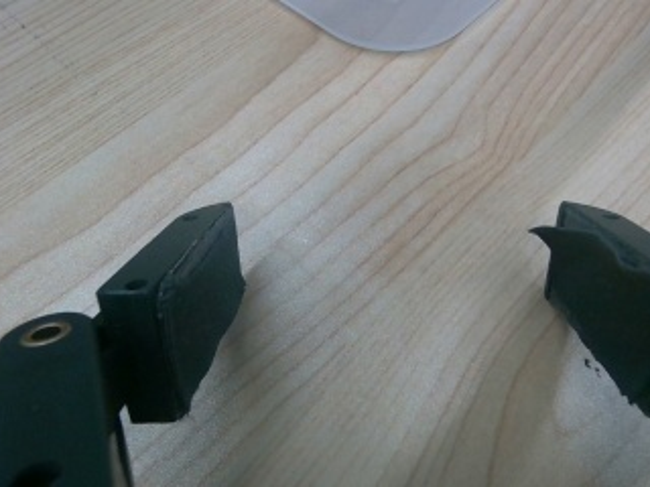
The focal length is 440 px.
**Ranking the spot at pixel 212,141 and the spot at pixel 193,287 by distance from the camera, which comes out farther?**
spot at pixel 212,141

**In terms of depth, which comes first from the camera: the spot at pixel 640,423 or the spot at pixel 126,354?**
spot at pixel 126,354

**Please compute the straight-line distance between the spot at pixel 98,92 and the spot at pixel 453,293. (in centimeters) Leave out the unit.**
11.8

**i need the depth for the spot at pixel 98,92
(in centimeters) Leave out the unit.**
13.7

